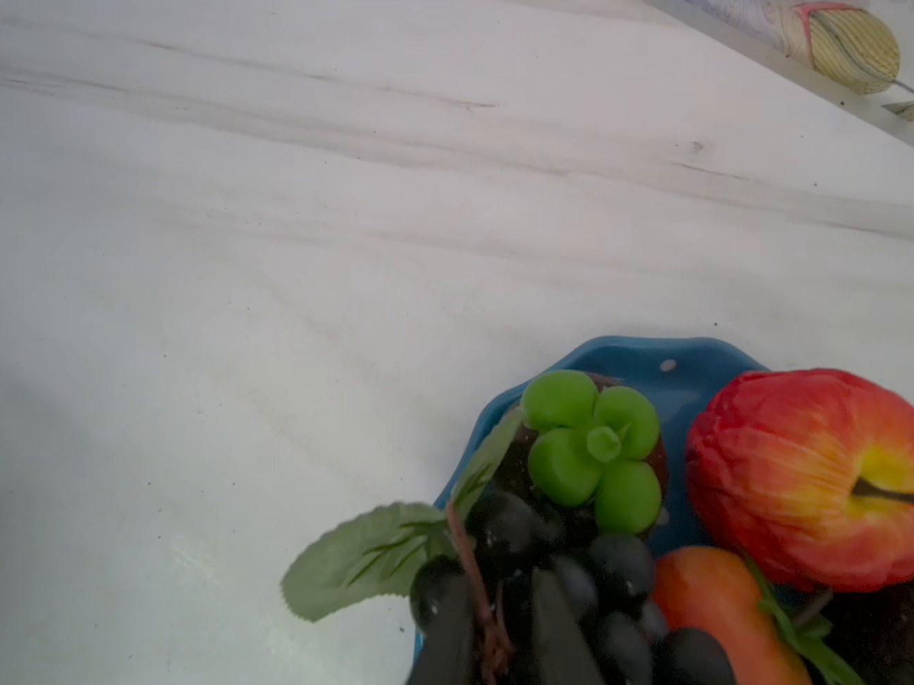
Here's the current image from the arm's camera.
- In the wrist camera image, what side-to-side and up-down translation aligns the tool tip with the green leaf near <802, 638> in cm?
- 8.9 centimetres to the right / 4.7 centimetres down.
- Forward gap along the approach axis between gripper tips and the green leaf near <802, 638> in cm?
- 2.6 centimetres.
